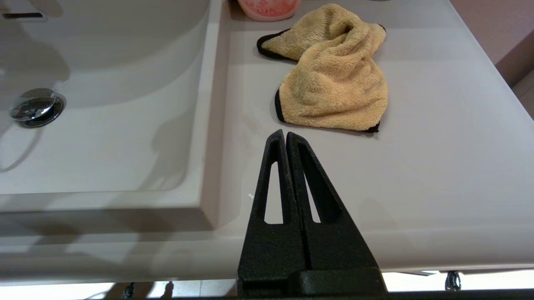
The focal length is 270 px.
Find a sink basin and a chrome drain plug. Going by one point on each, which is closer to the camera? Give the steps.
Sink basin: at (104, 142), depth ≈ 35.9 cm
Chrome drain plug: at (33, 104), depth ≈ 41.2 cm
Depths: 35.9 < 41.2
Closer to the camera: sink basin
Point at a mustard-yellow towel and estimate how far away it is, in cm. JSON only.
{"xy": [334, 78], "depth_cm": 30.6}
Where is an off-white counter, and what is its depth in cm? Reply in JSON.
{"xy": [416, 174], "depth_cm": 28.1}
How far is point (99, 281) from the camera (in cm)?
24.0
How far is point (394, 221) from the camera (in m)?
0.26
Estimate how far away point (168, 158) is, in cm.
31.6
